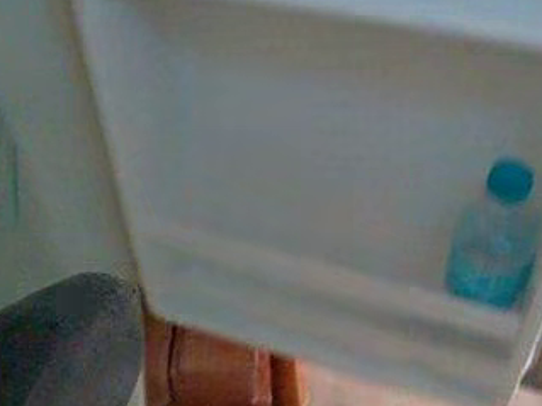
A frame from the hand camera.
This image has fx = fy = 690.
* **width of the bottle in scene:** 5.2 centimetres
* **the bottle depth value:** 46.7 centimetres
